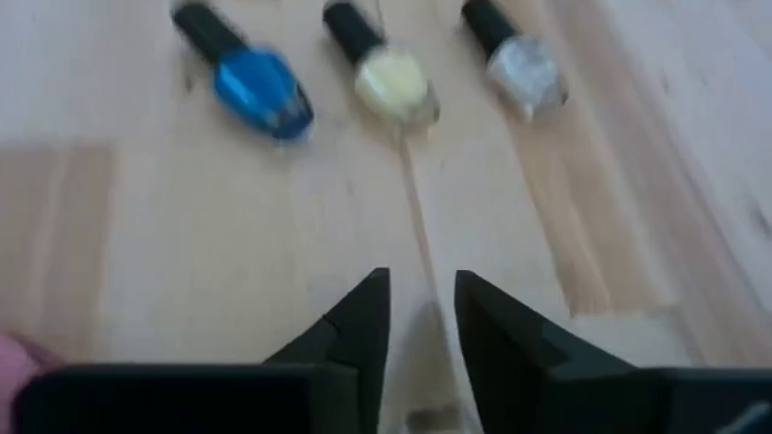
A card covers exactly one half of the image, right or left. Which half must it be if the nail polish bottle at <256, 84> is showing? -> Right
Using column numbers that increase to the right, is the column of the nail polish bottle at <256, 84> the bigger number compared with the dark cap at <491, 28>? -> No
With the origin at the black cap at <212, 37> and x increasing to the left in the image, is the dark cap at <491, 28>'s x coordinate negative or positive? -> Negative
